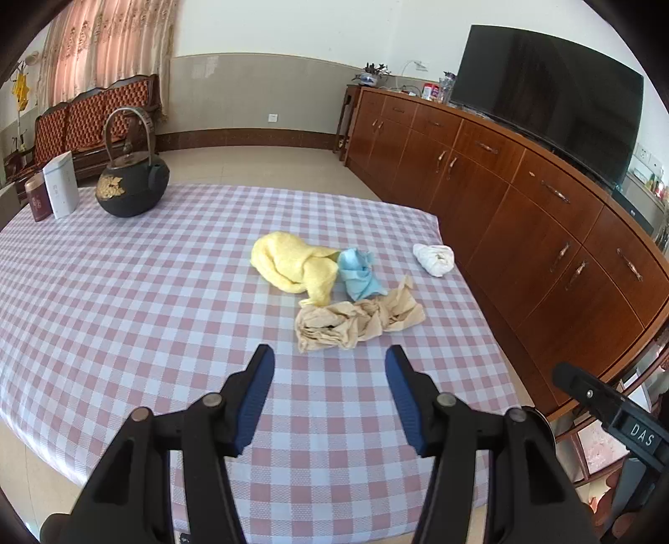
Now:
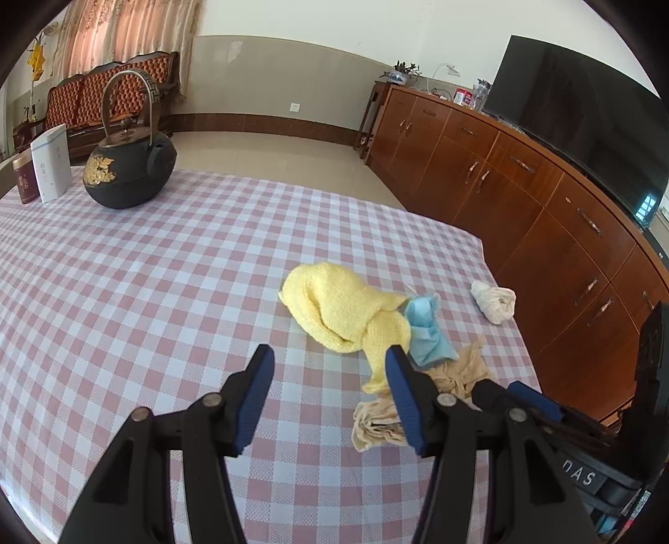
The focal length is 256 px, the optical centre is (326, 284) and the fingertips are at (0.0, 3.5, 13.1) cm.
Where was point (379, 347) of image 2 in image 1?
[312, 278]
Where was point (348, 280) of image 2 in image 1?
[292, 240]
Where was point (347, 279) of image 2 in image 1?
[291, 239]
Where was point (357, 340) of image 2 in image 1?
[301, 280]
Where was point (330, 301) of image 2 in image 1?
[279, 254]
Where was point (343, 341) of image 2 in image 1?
[292, 283]
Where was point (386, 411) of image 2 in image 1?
[317, 316]
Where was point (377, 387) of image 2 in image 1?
[310, 301]
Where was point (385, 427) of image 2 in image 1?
[316, 329]
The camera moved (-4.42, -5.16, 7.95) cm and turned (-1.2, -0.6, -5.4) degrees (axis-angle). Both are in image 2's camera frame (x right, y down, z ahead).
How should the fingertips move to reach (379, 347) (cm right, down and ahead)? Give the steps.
Same point in image 1: (312, 278)
Lens distortion: small
Corrected for the turn = (312, 278) rotated by (1.2, 0.6, 5.4) degrees = (316, 271)
Parallax in y = 271 - 347 = -76 px
Pixels from centre = 271 - 284 = -13 px
Depth = (focal length · move down - pixels from centre · move ahead) / parallax = (256 · (-5.16) - (-13) · 7.95) / (-76) = (-1320.96 - (-103.35)) / (-76) = -1217.61 / (-76) = 16.0 cm
Right of the camera ≈ 3.4 cm
Down from the camera ≈ 4.1 cm
From the fingertips = (right, down, depth) - fingertips = (3.4, 4.1, 16.0) - (0.0, 3.5, 13.1) = (3.4, 0.6, 2.9) cm
Between the fingers? no
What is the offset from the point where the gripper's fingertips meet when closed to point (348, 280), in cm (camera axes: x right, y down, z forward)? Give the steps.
Same point in image 1: (292, 240)
Lens distortion: small
Corrected for the turn = (292, 240) rotated by (1.2, 0.6, 5.4) degrees = (299, 232)
Parallax in x = 299 - 348 = -49 px
Pixels from centre = 299 - 326 = -27 px
Depth = (focal length · move right - pixels from centre · move ahead) / parallax = (256 · (-4.42) - (-27) · 7.95) / (-49) = (-1131.52 - (-214.65)) / (-49) = -916.87 / (-49) = 18.7 cm
Right of the camera = (x - centre x) · depth / focal length = (348 - 326) · 18.7 / 256 = 1.6 cm
Down from the camera = (y - centre y) · depth / focal length = (280 - 284) · 18.7 / 256 = -0.3 cm
From the fingertips = (right, down, depth) - fingertips = (1.6, -0.3, 18.7) - (0.0, 3.5, 13.1) = (1.6, -3.8, 5.6) cm
Between the fingers? no
